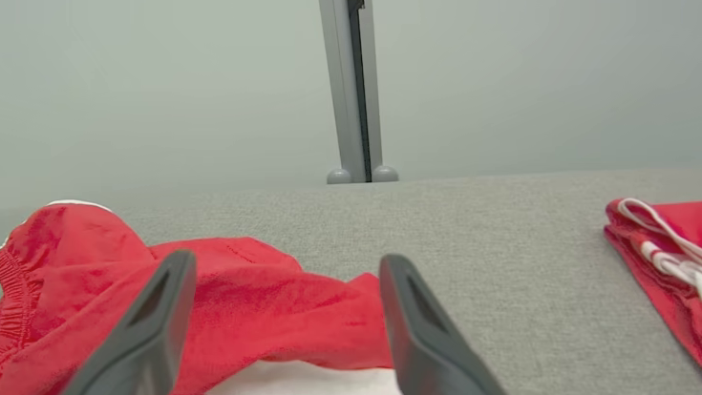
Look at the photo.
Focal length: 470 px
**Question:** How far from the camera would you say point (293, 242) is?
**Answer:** 13.7 in.

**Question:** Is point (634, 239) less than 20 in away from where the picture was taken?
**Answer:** Yes.

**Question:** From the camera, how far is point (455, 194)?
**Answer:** 15.6 in.

